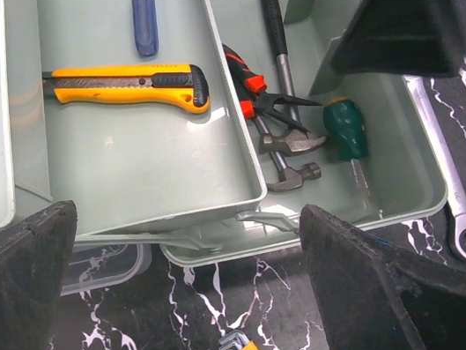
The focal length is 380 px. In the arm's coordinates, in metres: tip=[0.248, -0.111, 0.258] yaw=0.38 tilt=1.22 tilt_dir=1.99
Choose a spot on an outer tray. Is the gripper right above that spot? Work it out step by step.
Outer tray: at (153, 165)
Where the gripper would land: (210, 255)
Gap right in the image ≈ -0.038 m
Gap up in the image ≈ 0.063 m
Image right, in the arm's axes = (cos(yaw), sin(yaw)) = (cos(0.38), sin(0.38)) = (0.929, 0.371)
Image up, in the arm's axes = (-sin(yaw), cos(yaw)) = (-0.371, 0.929)
Move = gap right × image right + gap up × image up = -0.038 × (0.929, 0.371) + 0.063 × (-0.371, 0.929) = (-0.059, 0.044) m
Target = tip + move = (0.248, -0.111) + (-0.059, 0.044) = (0.189, -0.067) m
Distance to move = √((-0.059)² + 0.044²) = 0.074 m
Lined up (within 0.02 m)? 0.074 ≥ 0.02, so no
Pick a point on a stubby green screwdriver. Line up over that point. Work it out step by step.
Stubby green screwdriver: at (343, 115)
Where the gripper would land: (210, 255)
Gap right in the image ≈ 0.126 m
Gap up in the image ≈ 0.132 m
Image right, in the arm's axes = (cos(yaw), sin(yaw)) = (cos(0.38), sin(0.38)) = (0.929, 0.371)
Image up, in the arm's axes = (-sin(yaw), cos(yaw)) = (-0.371, 0.929)
Move = gap right × image right + gap up × image up = 0.126 × (0.929, 0.371) + 0.132 × (-0.371, 0.929) = (0.068, 0.169) m
Target = tip + move = (0.248, -0.111) + (0.068, 0.169) = (0.316, 0.058) m
Distance to move = √(0.068² + 0.169²) = 0.182 m
Lined up to begin with (within 0.02 m)? 0.182 ≥ 0.02, so no
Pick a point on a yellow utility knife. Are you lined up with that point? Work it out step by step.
Yellow utility knife: at (172, 84)
Where the gripper would land: (210, 255)
Gap right in the image ≈ -0.023 m
Gap up in the image ≈ 0.119 m
Image right, in the arm's axes = (cos(yaw), sin(yaw)) = (cos(0.38), sin(0.38)) = (0.929, 0.371)
Image up, in the arm's axes = (-sin(yaw), cos(yaw)) = (-0.371, 0.929)
Move = gap right × image right + gap up × image up = -0.023 × (0.929, 0.371) + 0.119 × (-0.371, 0.929) = (-0.066, 0.102) m
Target = tip + move = (0.248, -0.111) + (-0.066, 0.102) = (0.182, -0.009) m
Distance to move = √((-0.066)² + 0.102²) = 0.121 m
Lined up (within 0.02 m)? 0.121 ≥ 0.02, so no
